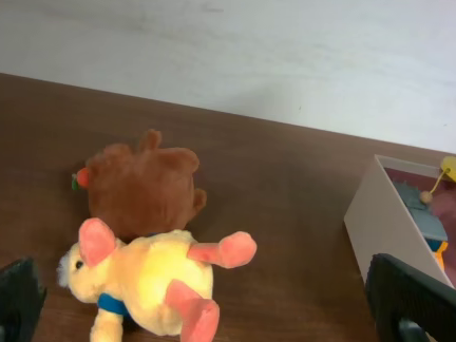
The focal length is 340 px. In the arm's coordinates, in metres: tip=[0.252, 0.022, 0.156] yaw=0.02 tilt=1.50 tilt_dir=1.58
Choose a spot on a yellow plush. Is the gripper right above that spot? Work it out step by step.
Yellow plush: pixel (147, 279)
Spot straight below the gripper: below the picture
Offset right in the picture ≈ -0.020 m
Offset up in the picture ≈ 0.083 m
Picture right, in the arm's axes = (cos(yaw), sin(yaw)) = (cos(0.02), sin(0.02)) = (1.000, 0.020)
Picture up, in the arm's axes = (-sin(yaw), cos(yaw)) = (-0.020, 1.000)
Move = offset right × picture right + offset up × picture up = -0.020 × (1.000, 0.020) + 0.083 × (-0.020, 1.000) = (-0.022, 0.083) m
Goal = tip + move = (0.252, 0.022) + (-0.022, 0.083) = (0.230, 0.105) m
Distance to move = √((-0.022)² + 0.083²) = 0.086 m
Lined up (within 0.02 m)? 0.086 ≥ 0.02, so no
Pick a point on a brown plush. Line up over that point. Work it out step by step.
Brown plush: pixel (147, 200)
Spot straight below the gripper: below the picture
Offset right in the picture ≈ -0.033 m
Offset up in the picture ≈ 0.165 m
Picture right, in the arm's axes = (cos(yaw), sin(yaw)) = (cos(0.02), sin(0.02)) = (1.000, 0.020)
Picture up, in the arm's axes = (-sin(yaw), cos(yaw)) = (-0.020, 1.000)
Move = offset right × picture right + offset up × picture up = -0.033 × (1.000, 0.020) + 0.165 × (-0.020, 1.000) = (-0.036, 0.164) m
Goal = tip + move = (0.252, 0.022) + (-0.036, 0.164) = (0.216, 0.186) m
Distance to move = √((-0.036)² + 0.164²) = 0.168 m
Already lined up (within 0.02 m)? 0.168 ≥ 0.02, so no
